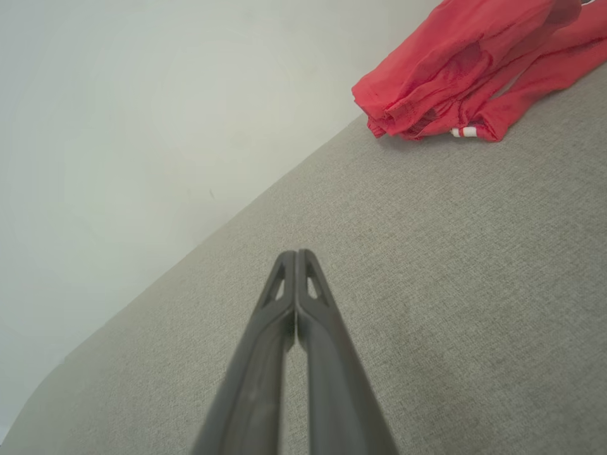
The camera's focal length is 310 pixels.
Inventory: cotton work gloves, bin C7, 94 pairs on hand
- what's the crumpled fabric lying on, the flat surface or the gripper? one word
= Surface
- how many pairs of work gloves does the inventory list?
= 94 pairs
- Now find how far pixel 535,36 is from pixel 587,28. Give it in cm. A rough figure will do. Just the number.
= 4
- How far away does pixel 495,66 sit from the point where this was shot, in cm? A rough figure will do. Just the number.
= 21
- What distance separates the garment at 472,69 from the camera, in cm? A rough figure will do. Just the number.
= 22
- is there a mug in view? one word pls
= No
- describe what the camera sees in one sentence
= A crumpled red cloth item lies on a flat grey surface beside a pale wall, with dark gripper fingers in the foreground.
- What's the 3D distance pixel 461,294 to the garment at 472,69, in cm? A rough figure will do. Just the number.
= 16
